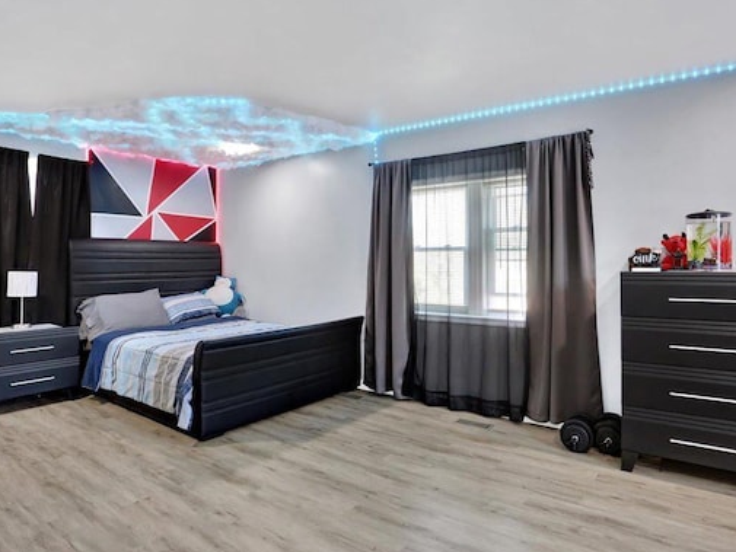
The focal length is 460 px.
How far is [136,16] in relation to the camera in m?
2.23

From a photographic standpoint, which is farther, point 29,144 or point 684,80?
point 29,144

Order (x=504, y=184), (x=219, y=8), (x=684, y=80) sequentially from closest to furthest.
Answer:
(x=219, y=8) < (x=684, y=80) < (x=504, y=184)

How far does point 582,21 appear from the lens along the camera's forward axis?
2200mm

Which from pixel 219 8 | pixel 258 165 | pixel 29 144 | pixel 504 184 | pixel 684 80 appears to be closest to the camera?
pixel 219 8

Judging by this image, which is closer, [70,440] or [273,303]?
[70,440]

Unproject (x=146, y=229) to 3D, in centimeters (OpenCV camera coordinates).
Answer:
(-243, -51, 516)

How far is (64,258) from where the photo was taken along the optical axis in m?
4.52

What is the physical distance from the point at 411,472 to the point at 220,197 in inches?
170

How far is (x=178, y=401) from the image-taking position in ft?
10.7

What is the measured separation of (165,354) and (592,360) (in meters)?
3.12

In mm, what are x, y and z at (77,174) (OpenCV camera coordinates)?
(-2813, -992, 4589)

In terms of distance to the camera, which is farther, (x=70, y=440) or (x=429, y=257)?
(x=429, y=257)

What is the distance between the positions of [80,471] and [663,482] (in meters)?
3.36

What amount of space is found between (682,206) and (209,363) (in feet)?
10.9

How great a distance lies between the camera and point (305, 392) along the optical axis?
3.90 m

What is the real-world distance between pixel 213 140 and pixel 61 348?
226 cm

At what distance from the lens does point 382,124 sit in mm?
3995

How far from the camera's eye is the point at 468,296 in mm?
3797

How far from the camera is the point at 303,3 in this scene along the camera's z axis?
2.09 meters

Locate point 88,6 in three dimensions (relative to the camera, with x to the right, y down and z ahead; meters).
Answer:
(-1.27, -1.23, 2.15)

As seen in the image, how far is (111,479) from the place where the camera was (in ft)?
8.71

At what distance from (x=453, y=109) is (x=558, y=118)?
798 millimetres
